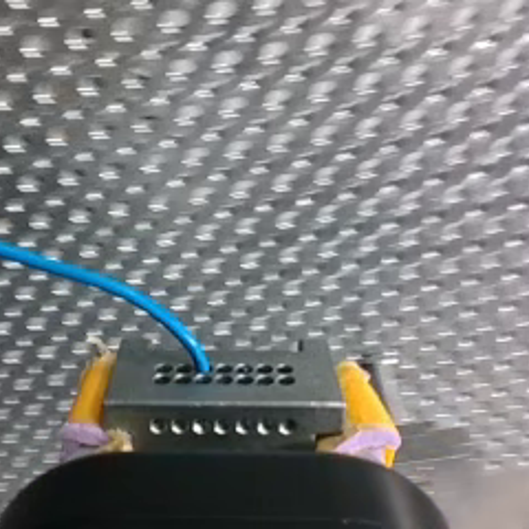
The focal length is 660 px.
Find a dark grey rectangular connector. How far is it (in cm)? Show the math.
Pixel: (267, 402)
Edge pixels: (109, 395), (340, 395)
Span in pixels = 340 - 109 = 231 px
Physical span ≈ 4.1 cm
Depth = focal length * physical span / span in pixels = 660 * 4.1 / 231 = 11.7 cm
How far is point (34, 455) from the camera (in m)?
0.413
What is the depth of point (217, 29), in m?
0.280
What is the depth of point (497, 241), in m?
0.330
